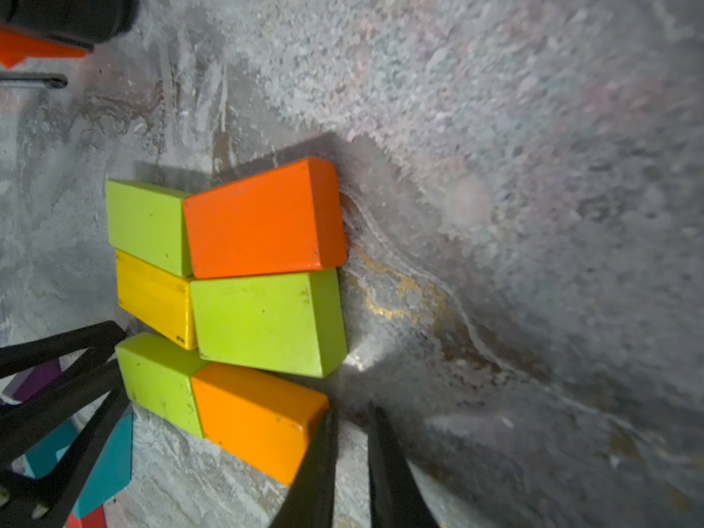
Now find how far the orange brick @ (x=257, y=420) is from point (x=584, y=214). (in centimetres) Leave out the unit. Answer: 10.5
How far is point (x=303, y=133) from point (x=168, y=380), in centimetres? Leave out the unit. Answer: 10.7
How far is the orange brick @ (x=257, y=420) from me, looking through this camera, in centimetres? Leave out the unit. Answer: 9.8
